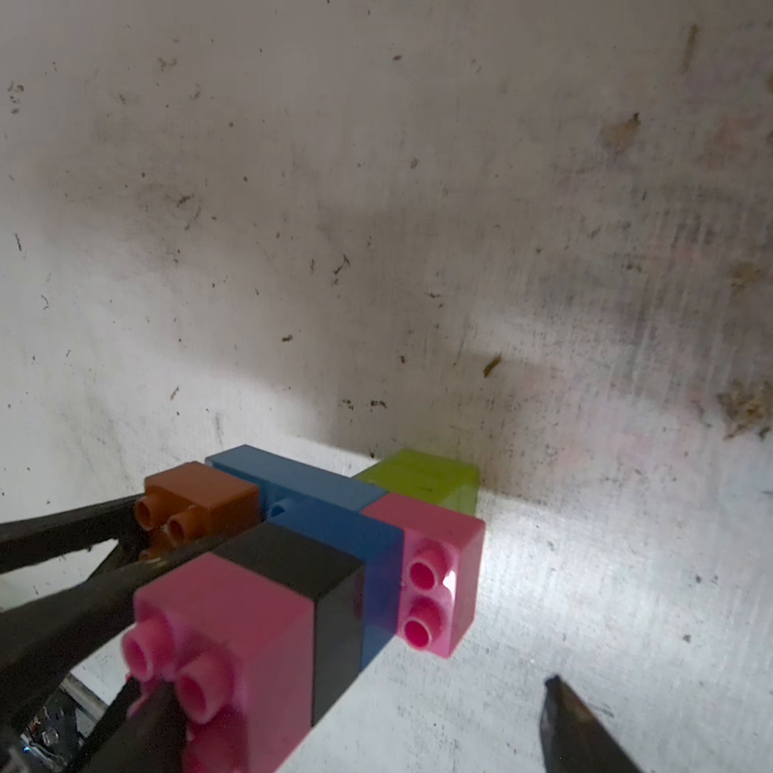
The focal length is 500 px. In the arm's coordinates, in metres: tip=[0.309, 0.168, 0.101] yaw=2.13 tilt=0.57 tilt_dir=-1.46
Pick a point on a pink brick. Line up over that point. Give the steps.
Pink brick: pixel (235, 659)
Where the gripper would land: (452, 601)
Gap right in the image ≈ -0.020 m
Gap up in the image ≈ 0.013 m (measured in the arm's xy plane; from this camera angle, the point appears below the landing spot)
Image right, in the arm's axes = (cos(yaw), sin(yaw)) = (cos(2.13), sin(2.13)) = (-0.531, 0.848)
Image up, in the arm's axes = (-sin(yaw), cos(yaw)) = (-0.848, -0.531)
Move = gap right × image right + gap up × image up = -0.020 × (-0.531, 0.848) + 0.013 × (-0.848, -0.531) = (0.000, -0.024) m
New position = tip + move = (0.309, 0.168) + (0.000, -0.024) = (0.309, 0.144) m
Length of the move = √(0.000² + (-0.024)²) = 0.024 m
Lined up before moving (within 0.02 m)? 0.024 ≥ 0.02, so no
